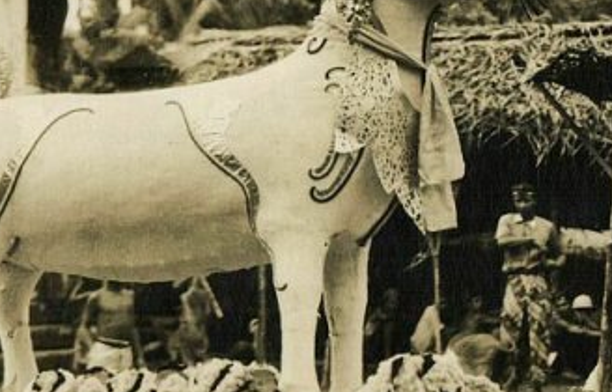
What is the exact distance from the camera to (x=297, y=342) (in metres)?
4.42

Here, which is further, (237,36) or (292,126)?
(237,36)

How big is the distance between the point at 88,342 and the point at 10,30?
216 centimetres

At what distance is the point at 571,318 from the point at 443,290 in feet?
2.93

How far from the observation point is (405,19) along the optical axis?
4.58 m

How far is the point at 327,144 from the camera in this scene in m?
4.47

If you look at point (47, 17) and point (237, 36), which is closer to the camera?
point (237, 36)

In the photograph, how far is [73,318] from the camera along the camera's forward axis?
10.3m

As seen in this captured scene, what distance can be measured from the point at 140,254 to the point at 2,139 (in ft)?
1.86

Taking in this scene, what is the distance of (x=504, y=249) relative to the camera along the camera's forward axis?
30.4 ft

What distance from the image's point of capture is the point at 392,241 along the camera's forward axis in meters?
9.87

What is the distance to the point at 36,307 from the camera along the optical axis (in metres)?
9.84

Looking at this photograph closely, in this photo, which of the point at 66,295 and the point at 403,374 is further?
the point at 66,295

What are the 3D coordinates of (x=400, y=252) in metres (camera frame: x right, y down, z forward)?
(0.57, 0.35, 9.89)

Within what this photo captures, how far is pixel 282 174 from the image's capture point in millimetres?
4470

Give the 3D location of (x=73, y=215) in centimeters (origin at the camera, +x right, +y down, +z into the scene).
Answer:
(-68, 6, 477)

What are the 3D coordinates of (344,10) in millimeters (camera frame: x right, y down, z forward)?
(106, -517, 4537)

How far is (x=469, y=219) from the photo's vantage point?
10301 mm

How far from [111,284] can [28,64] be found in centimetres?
177

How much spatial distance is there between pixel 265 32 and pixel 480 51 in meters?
1.16

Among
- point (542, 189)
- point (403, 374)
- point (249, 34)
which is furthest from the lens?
point (542, 189)

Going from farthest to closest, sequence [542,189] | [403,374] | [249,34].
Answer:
[542,189], [249,34], [403,374]

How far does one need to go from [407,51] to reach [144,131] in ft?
2.58
